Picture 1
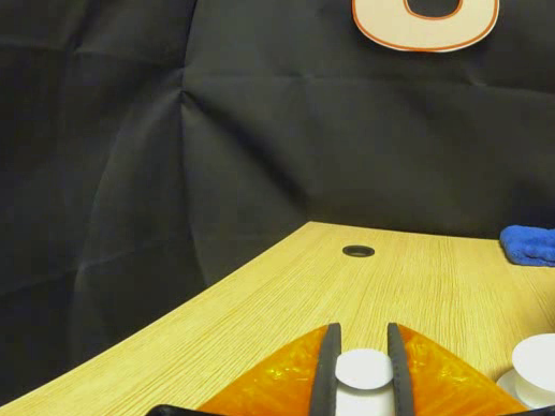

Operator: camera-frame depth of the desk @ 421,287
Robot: 17.3 inches
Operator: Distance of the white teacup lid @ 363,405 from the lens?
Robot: 3.6 inches
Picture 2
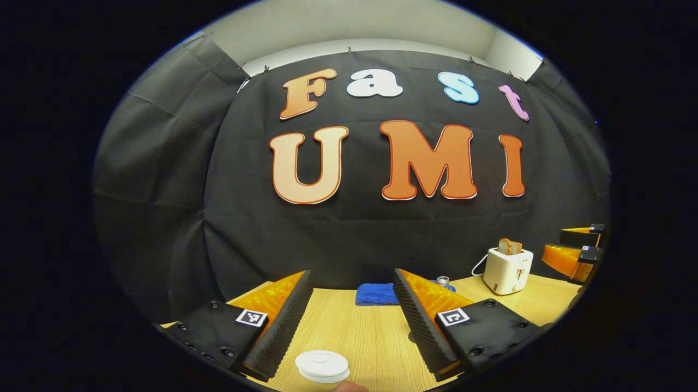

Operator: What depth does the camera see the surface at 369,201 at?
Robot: 22.8 inches
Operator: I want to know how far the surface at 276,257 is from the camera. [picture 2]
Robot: 24.4 inches
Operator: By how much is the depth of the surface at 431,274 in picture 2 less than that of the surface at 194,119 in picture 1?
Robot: 4.3 inches
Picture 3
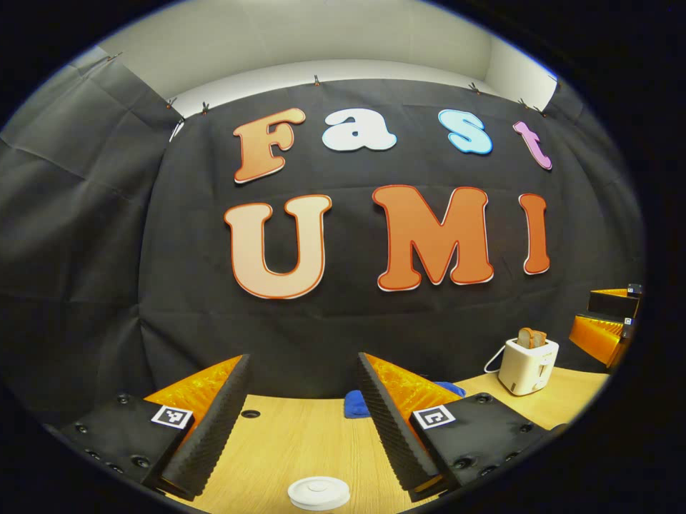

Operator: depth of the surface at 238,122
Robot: 25.4 inches
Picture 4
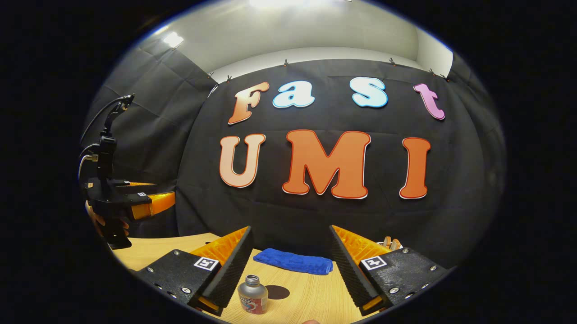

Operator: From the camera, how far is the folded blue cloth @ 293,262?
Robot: 19.8 inches
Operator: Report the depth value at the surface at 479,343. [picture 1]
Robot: 11.3 inches
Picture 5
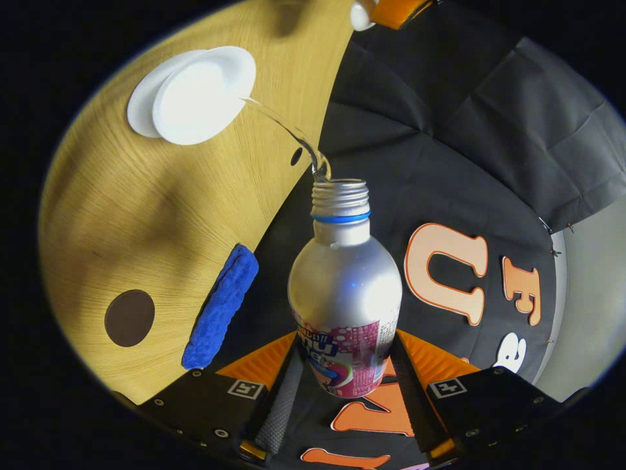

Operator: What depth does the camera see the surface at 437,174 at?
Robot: 22.6 inches
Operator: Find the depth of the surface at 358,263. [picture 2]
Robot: 23.5 inches
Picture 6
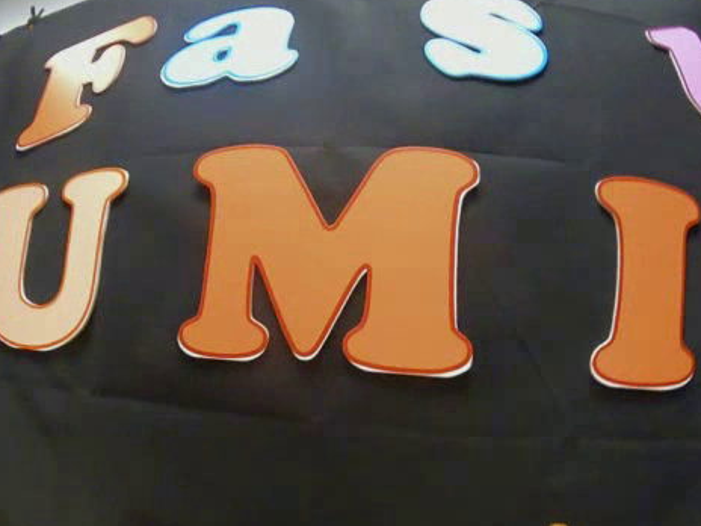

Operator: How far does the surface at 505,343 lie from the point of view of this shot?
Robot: 21.0 inches
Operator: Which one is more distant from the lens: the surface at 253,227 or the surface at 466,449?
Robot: The surface at 253,227
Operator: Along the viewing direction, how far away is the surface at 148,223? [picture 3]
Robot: 21.5 inches
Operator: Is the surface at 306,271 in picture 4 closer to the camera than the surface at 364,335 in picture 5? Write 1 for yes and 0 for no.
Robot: 0
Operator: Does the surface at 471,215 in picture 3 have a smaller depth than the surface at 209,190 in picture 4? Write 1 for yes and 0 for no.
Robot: 1
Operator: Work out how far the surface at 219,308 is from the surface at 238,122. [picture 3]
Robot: 29.6 inches
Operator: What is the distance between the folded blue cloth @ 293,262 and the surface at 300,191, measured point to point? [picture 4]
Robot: 14.5 inches
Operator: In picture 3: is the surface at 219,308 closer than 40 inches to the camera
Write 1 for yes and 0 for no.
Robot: 1
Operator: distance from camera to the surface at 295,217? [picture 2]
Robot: 24.1 inches
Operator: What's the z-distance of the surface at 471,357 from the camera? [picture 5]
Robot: 14.5 inches
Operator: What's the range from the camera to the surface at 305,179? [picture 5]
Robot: 23.6 inches
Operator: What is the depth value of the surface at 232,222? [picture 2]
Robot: 23.5 inches
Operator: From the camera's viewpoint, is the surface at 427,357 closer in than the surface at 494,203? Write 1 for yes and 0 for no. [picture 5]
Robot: 1
